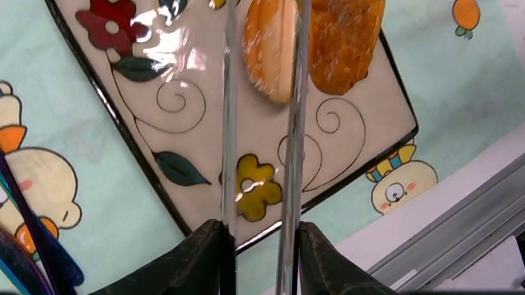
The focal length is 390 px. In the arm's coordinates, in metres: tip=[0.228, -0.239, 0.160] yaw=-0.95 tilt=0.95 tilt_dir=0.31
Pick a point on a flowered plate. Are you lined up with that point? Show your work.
Flowered plate: pixel (138, 11)
Spot straight below the gripper: (194, 209)
Gap right in the picture ≈ -0.037 m
Gap up in the picture ≈ 0.131 m
Picture right, in the arm's axes = (cos(yaw), sin(yaw)) = (cos(-0.95), sin(-0.95)) = (0.582, -0.813)
Picture up, in the arm's axes = (-sin(yaw), cos(yaw)) = (0.813, 0.582)
Move = gap right × picture right + gap up × picture up = -0.037 × (0.582, -0.813) + 0.131 × (0.813, 0.582) = (0.085, 0.106) m
Goal = tip + move = (0.228, -0.239) + (0.085, 0.106) = (0.313, -0.133) m
Length of the move = √(0.085² + 0.106²) = 0.136 m
Lined up (within 0.02 m)? 0.136 ≥ 0.02, so no
